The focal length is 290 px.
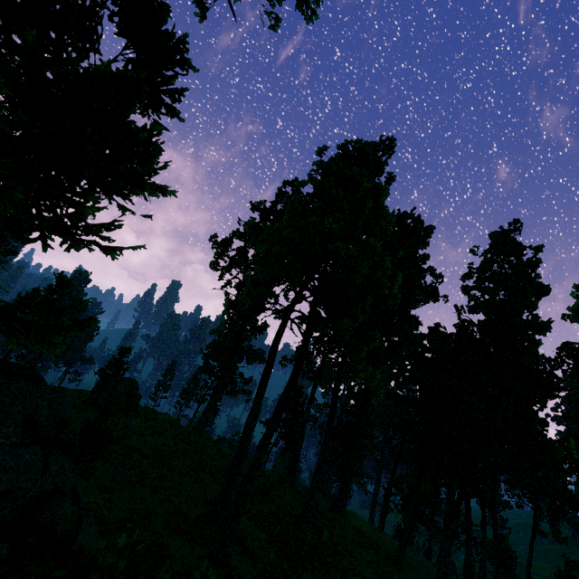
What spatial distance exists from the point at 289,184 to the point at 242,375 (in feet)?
161

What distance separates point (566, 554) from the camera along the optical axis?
76.1 m

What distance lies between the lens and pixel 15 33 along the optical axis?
6.79 m

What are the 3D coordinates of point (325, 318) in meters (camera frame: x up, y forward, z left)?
(-1.74, 17.14, -2.12)

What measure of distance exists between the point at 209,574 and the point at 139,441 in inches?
503

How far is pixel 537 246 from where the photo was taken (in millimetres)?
37906

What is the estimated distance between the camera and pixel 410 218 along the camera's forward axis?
4634 cm

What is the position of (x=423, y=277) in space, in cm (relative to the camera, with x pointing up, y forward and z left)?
(181, 4288, -1990)

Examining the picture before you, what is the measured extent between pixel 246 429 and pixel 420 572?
2582cm

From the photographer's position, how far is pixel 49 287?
3016cm

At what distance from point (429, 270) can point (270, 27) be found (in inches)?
1309

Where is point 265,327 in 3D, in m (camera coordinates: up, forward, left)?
(-2.93, 22.61, 1.87)

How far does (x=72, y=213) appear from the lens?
7992 millimetres

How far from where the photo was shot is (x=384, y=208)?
2164 centimetres

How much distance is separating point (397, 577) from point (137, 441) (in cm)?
2291

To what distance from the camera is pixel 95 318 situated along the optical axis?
8.73m
